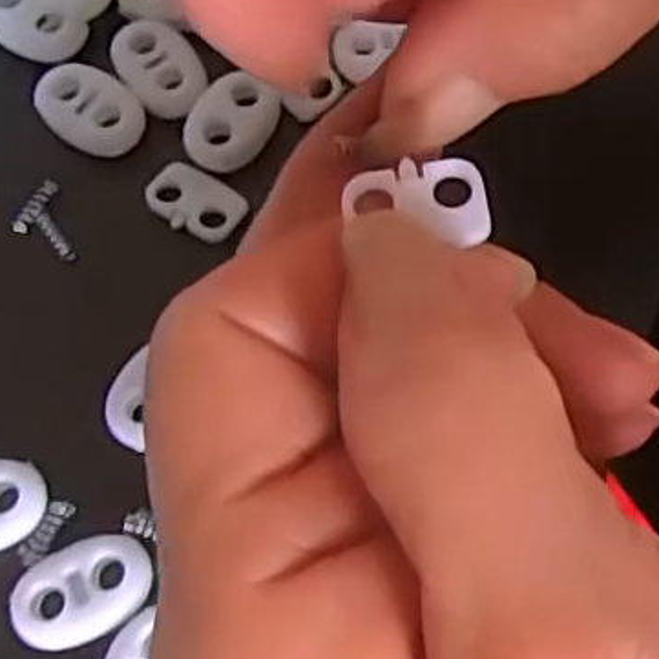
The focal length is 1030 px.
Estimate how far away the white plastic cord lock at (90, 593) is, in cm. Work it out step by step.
Edge pixels: (12, 626), (151, 560)
Actual size ≈ 2.5 cm
Apparent size = sqrt((151 - 12)^2 + (626 - 560)^2) = 154 px
Distance from the camera = focal length * actual size / apparent size = 1030 * 2.5 / 154 = 16.7 cm
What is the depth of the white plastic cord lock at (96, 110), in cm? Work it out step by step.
Edge pixels: (45, 72), (135, 147)
Actual size ≈ 2.3 cm
Apparent size = sqrt((135 - 45)^2 + (147 - 72)^2) = 117 px
Distance from the camera = focal length * actual size / apparent size = 1030 * 2.3 / 117 = 20.2 cm
